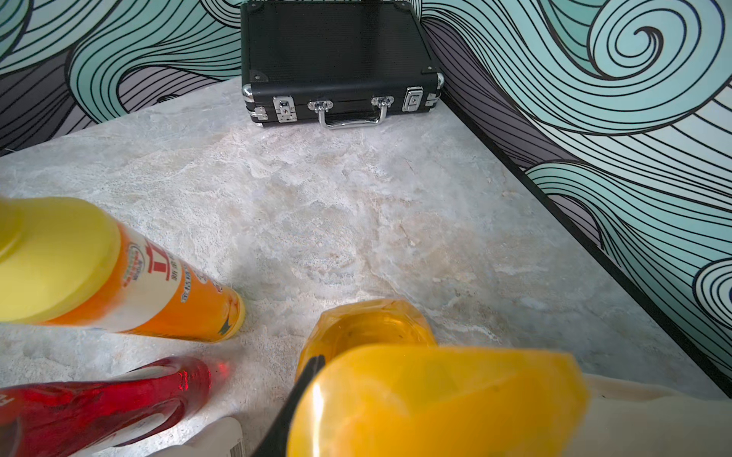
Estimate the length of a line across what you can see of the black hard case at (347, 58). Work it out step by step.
True size ≈ 29.3 cm
Endpoints: (242, 63), (433, 54)
Size in the image = sqrt((433 - 242)^2 + (63 - 54)^2) = 191 px
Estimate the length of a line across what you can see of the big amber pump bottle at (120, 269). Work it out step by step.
True size ≈ 5.7 cm
Endpoints: (115, 331), (125, 225)
Size in the image = sqrt((125 - 115)^2 + (331 - 225)^2) = 106 px
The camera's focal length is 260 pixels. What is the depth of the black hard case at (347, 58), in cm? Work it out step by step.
Depth = focal length * true size / size in the image = 260 * 29.3 / 191 = 39.9 cm
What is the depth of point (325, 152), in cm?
39.8
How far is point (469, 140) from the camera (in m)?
0.44
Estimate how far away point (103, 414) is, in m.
0.15
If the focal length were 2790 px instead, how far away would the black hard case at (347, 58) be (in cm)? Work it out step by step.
Depth = focal length * true size / size in the image = 2790 * 29.3 / 191 = 428.0 cm
